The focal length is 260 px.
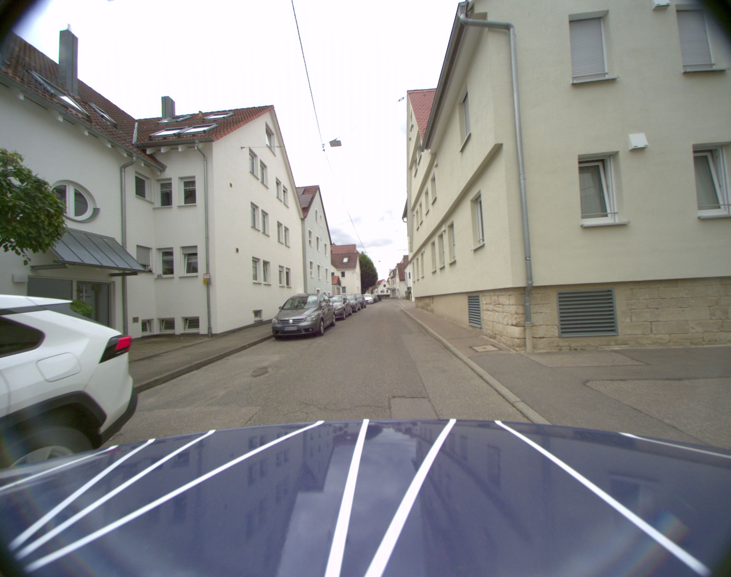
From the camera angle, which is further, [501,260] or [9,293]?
[9,293]

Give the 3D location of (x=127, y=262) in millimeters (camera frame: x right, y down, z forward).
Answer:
(-7778, -950, 8322)

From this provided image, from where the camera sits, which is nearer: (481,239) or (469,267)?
(481,239)

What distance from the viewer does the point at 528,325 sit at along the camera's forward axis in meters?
5.03

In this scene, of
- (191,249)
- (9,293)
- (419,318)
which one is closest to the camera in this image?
(9,293)

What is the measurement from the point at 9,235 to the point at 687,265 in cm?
1219

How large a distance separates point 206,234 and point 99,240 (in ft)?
9.66

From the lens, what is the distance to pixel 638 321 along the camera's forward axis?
503cm

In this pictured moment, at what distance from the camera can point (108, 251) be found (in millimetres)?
8067

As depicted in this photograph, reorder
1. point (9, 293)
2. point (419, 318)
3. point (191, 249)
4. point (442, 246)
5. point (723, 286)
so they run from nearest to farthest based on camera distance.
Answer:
point (723, 286)
point (9, 293)
point (191, 249)
point (442, 246)
point (419, 318)

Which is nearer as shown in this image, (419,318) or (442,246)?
(442,246)

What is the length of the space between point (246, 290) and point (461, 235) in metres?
9.45

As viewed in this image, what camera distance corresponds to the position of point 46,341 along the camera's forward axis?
1.89m

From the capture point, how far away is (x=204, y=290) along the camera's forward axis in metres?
9.75

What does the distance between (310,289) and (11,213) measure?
17.4 m

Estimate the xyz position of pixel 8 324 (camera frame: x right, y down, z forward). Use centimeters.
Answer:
(-259, 24, 185)

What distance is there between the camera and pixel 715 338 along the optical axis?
492cm

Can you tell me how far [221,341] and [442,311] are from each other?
30.2 feet

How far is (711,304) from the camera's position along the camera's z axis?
16.1 ft

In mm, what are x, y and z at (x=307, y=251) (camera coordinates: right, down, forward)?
(-4921, -3313, 21207)

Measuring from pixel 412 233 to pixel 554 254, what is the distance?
42.8 feet

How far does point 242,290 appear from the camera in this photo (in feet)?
38.1

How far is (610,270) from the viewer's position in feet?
16.3
